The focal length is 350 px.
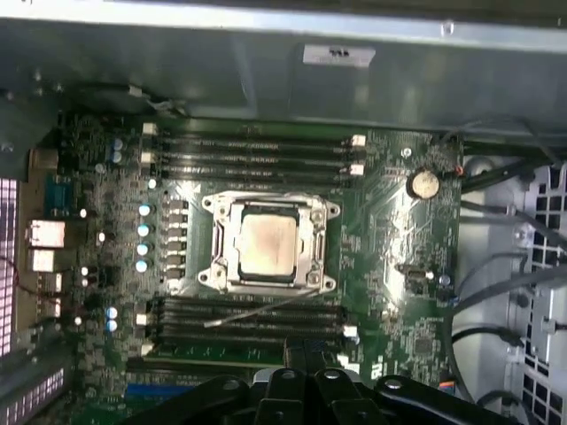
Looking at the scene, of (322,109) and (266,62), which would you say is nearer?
(266,62)

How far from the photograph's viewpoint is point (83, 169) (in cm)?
26.5

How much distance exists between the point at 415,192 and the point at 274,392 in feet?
0.665

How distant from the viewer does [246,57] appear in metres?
0.162

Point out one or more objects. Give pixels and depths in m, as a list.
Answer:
- cpu (267,249): 0.259 m
- green motherboard (390,230): 0.268 m

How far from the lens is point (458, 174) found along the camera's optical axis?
25.1 centimetres

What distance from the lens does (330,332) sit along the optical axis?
10.39 inches

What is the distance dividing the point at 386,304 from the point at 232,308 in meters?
0.118

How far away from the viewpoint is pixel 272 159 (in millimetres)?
264

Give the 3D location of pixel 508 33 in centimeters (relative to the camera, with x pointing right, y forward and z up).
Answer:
(7.5, 11.5, 6.1)

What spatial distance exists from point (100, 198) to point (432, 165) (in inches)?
10.01

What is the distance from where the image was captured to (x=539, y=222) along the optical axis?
266mm

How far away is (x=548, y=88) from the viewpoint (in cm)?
17.1

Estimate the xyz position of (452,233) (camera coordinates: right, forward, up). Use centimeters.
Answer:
(13.1, 26.8, -1.2)

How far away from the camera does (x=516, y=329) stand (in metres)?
0.284

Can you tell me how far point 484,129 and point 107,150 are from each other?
0.924ft

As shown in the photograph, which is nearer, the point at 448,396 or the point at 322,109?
the point at 448,396

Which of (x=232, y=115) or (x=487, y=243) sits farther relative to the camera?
(x=487, y=243)
